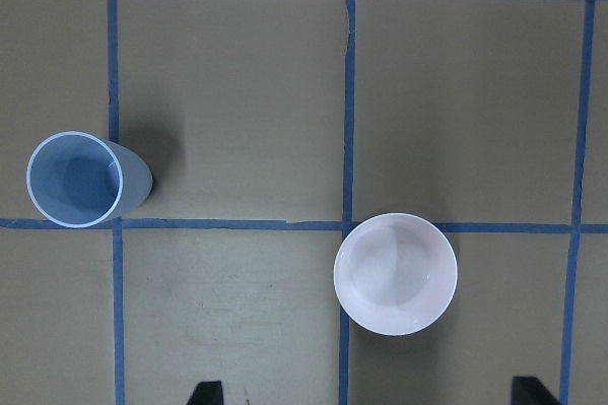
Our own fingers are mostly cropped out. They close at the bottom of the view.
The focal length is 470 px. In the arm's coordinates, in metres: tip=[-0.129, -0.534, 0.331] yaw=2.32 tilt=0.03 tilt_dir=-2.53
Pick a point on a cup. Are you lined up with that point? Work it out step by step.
Cup: pixel (86, 180)
Spot straight below the gripper: (339, 252)
Gap right in the image ≈ -0.252 m
Gap up in the image ≈ 0.074 m
Image right, in the arm's axes = (cos(yaw), sin(yaw)) = (cos(2.32), sin(2.32)) = (-0.681, 0.732)
Image up, in the arm's axes = (-sin(yaw), cos(yaw)) = (-0.732, -0.681)
Move = gap right × image right + gap up × image up = -0.252 × (-0.681, 0.732) + 0.074 × (-0.732, -0.681) = (0.117, -0.235) m
Target = tip + move = (-0.129, -0.534) + (0.117, -0.235) = (-0.012, -0.769) m
Distance to move = √(0.117² + (-0.235)²) = 0.263 m
Lined up (within 0.02 m)? 0.263 ≥ 0.02, so no
